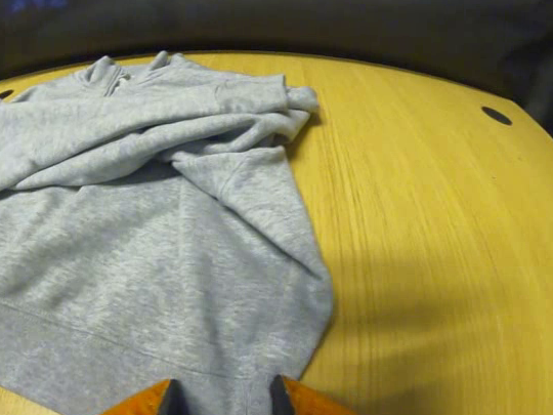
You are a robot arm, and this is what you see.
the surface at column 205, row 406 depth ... 4.6 inches
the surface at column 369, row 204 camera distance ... 9.4 inches
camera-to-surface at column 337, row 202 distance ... 9.4 inches
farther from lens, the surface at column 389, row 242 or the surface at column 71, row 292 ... The surface at column 389, row 242
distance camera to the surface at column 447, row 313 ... 6.8 inches
